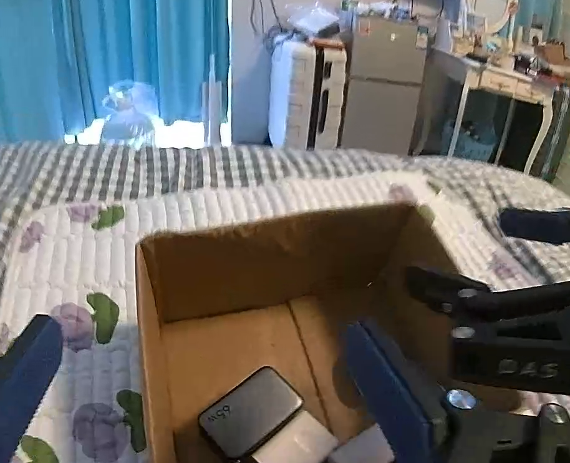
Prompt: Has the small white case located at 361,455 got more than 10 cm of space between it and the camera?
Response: Yes.

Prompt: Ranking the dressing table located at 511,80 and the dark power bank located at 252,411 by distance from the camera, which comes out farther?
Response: The dressing table.

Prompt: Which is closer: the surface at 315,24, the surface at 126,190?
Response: The surface at 126,190.

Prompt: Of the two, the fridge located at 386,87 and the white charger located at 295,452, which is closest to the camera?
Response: The white charger.

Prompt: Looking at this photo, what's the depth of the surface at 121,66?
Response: 183.9 cm.

